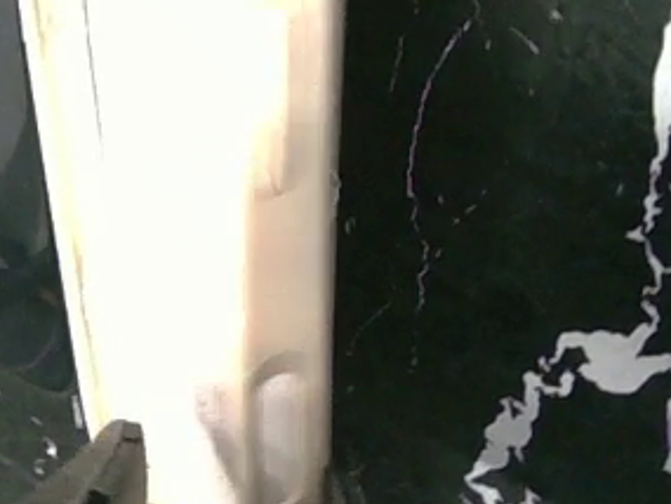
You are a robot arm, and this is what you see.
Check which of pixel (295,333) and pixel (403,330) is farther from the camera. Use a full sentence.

In terms of distance to the camera, between pixel (295,333) and pixel (403,330) the larger belongs to pixel (403,330).

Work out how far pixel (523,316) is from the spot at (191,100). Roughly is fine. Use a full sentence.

As the crow flies, pixel (523,316) to the spot at (191,100) is 6 cm.

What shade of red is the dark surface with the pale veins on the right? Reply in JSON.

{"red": false, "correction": "The veined surface on the right is black or very dark green, not red."}

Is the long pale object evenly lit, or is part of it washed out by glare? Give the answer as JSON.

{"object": "long pale object", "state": "partly washed out by glare"}

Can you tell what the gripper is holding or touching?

Not clearly; its tip is by the pale object.

